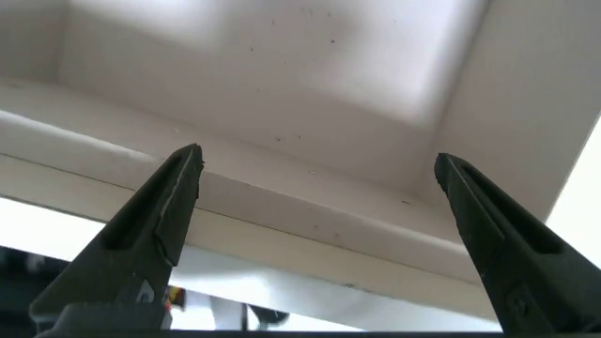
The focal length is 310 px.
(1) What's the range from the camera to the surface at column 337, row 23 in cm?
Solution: 25.8
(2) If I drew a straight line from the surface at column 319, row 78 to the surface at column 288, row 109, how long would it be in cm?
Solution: 3.8
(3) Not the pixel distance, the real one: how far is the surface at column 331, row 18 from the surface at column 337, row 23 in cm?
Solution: 0.7
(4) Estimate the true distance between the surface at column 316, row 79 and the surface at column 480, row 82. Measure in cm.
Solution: 12.9
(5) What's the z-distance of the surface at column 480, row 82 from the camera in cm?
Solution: 23.7
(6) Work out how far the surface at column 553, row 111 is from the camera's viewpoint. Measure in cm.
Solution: 16.9
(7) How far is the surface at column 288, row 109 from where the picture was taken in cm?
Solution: 26.7
